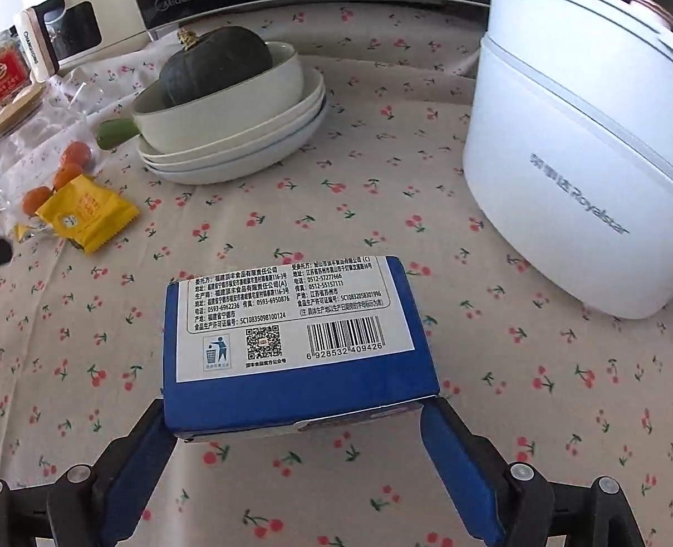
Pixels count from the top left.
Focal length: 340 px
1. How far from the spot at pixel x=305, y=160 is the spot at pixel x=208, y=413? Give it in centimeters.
Best guess: 22.3 centimeters.
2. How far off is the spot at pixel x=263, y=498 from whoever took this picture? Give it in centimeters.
The depth is 12.6 centimeters.
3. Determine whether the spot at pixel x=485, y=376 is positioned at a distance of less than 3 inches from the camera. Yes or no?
no
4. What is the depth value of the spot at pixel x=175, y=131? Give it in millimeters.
I'd say 213 millimeters.
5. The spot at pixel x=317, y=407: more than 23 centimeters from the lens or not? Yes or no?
no
